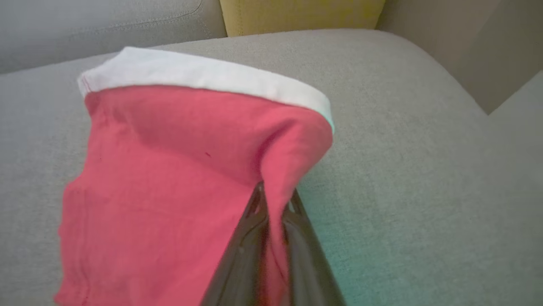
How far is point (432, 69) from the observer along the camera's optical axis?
259 mm

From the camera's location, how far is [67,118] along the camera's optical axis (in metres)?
0.204

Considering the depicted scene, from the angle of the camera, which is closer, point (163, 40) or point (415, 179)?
point (415, 179)

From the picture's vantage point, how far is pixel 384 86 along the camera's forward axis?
9.22 inches

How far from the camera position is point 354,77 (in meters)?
0.241

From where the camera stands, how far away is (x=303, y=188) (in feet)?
0.548

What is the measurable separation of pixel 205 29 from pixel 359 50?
32.2 centimetres

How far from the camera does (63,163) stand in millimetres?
175

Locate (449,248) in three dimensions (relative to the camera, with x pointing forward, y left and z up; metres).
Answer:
(0.149, -0.130, -0.057)

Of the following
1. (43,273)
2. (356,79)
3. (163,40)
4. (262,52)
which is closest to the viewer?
(43,273)

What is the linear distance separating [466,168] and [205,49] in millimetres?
323

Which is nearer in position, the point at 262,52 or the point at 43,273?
the point at 43,273

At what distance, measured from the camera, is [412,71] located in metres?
0.253

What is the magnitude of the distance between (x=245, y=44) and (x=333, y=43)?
0.122 m

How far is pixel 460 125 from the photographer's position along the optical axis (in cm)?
20.7

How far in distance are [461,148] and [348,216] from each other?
138 mm

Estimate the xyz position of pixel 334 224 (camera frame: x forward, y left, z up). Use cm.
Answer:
(15.5, -4.7, -4.0)
